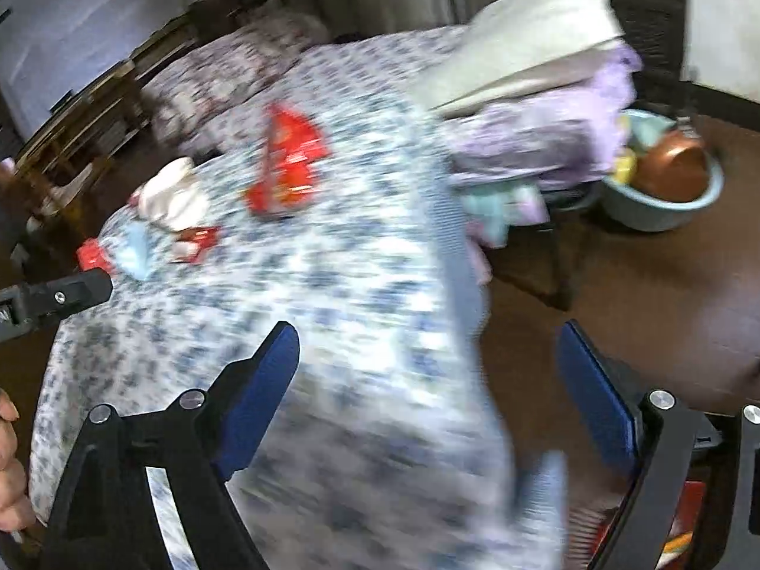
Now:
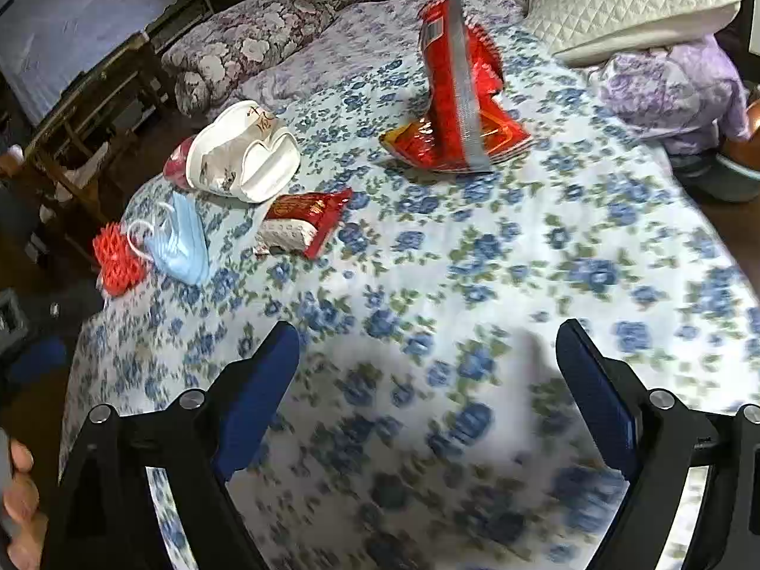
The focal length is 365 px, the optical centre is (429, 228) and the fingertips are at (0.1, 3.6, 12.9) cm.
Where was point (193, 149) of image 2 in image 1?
[145, 191]
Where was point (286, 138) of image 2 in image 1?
[199, 189]
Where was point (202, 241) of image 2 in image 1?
[147, 253]
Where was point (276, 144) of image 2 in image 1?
[192, 193]
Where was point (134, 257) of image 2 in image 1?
[106, 262]
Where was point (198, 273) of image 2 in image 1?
[142, 273]
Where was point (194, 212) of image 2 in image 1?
[145, 234]
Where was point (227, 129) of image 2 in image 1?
[167, 179]
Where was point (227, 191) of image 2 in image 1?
[160, 222]
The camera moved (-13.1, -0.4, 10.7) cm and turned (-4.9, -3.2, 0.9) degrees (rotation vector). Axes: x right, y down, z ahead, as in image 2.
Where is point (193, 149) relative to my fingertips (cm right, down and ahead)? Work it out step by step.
Same point in image 1: (145, 191)
Lens distortion: too large to triangulate
Depth by eye ~ 24.2 cm
Right of the camera ~ -18.7 cm
Down from the camera ~ -6.3 cm
From the fingertips = (right, down, depth) - fingertips = (-18.7, -6.3, 24.2) - (0.1, 3.6, 12.9) = (-18.8, -9.9, 11.3) cm
If I closed now, would that point be between the fingertips? no
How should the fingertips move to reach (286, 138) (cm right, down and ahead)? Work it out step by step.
Same point in image 1: (199, 189)
Lens distortion: too large to triangulate
Depth by eye ~ 23.7 cm
Right of the camera ~ -10.0 cm
Down from the camera ~ -6.3 cm
From the fingertips = (right, down, depth) - fingertips = (-10.0, -6.3, 23.7) - (0.1, 3.6, 12.9) = (-10.1, -9.9, 10.8) cm
If I closed now, would that point be between the fingertips? no
